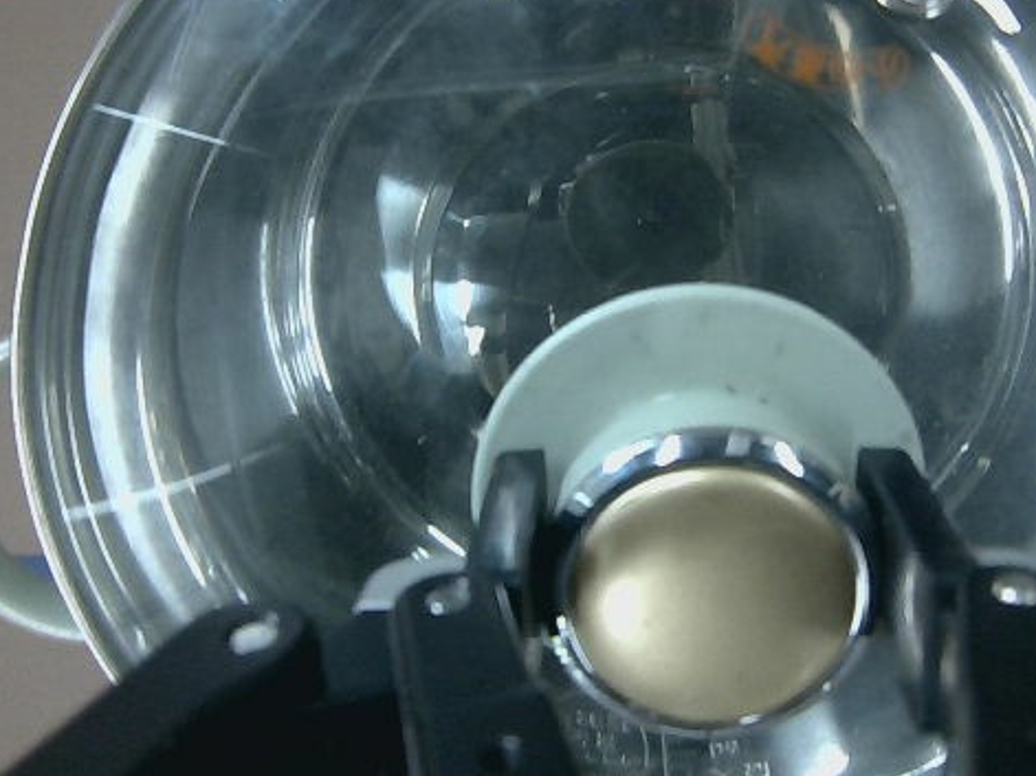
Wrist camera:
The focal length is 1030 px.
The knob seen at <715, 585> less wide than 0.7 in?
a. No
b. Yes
a. No
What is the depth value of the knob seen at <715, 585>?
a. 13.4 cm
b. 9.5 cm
a. 13.4 cm
